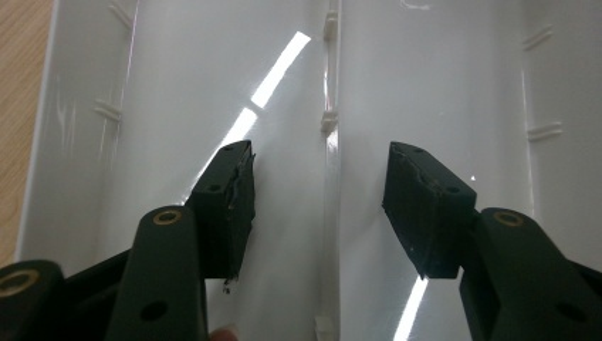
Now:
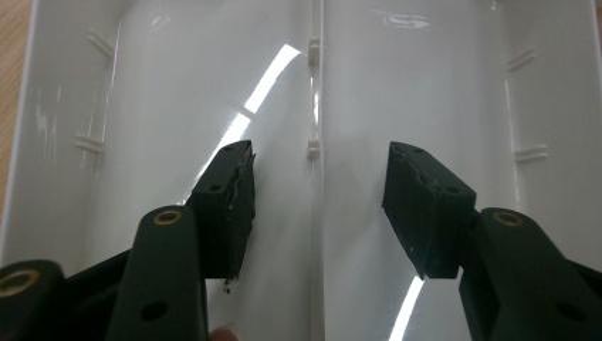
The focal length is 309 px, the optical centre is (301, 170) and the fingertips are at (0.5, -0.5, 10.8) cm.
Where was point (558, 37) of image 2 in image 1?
[578, 14]
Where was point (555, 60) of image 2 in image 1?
[574, 37]
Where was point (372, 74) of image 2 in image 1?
[385, 60]
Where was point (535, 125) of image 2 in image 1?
[551, 105]
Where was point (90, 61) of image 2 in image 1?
[110, 32]
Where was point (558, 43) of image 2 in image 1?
[578, 20]
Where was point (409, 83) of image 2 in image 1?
[422, 67]
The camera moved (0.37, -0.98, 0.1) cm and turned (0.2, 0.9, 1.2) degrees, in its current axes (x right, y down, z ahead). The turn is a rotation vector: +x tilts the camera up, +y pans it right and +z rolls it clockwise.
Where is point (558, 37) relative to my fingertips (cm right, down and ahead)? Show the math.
In image 1: (578, 14)
Lens distortion: small
With the camera's turn undone = (578, 14) rotated by (-0.2, -0.9, -1.2) degrees = (566, 12)
Disparity in y = 12 - 37 = -25 px
Pixels from centre = 12 - 170 = -158 px
Depth = (focal length * move down - pixels from centre * move ahead) / disparity = (309 * (-0.98) - (-158) * 0.1) / (-25) = (-302.82 - (-15.8)) / (-25) = -287.02 / (-25) = 11.5 cm
Right of the camera = (x - centre x) * depth / focal length = (558 - 301) * 11.5 / 309 = 9.6 cm
Down from the camera = (y - centre y) * depth / focal length = (37 - 170) * 11.5 / 309 = -4.9 cm
From the fingertips = (right, down, depth) - fingertips = (9.6, -4.9, 11.5) - (0.5, -0.5, 10.8) = (9.1, -4.4, 0.7) cm
Is that point where the fingertips would close? no
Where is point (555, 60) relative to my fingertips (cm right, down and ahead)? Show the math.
In image 1: (574, 37)
Lens distortion: small
With the camera's turn undone = (574, 37) rotated by (-0.2, -0.9, -1.2) degrees = (562, 35)
Disparity in y = 35 - 60 = -25 px
Pixels from centre = 35 - 170 = -135 px
Depth = (focal length * move down - pixels from centre * move ahead) / disparity = (309 * (-0.98) - (-135) * 0.1) / (-25) = (-302.82 - (-13.5)) / (-25) = -289.32 / (-25) = 11.6 cm
Right of the camera ~ 9.7 cm
Down from the camera ~ -4.2 cm
From the fingertips = (right, down, depth) - fingertips = (9.7, -4.2, 11.6) - (0.5, -0.5, 10.8) = (9.2, -3.7, 0.8) cm
Is that point where the fingertips would close? no
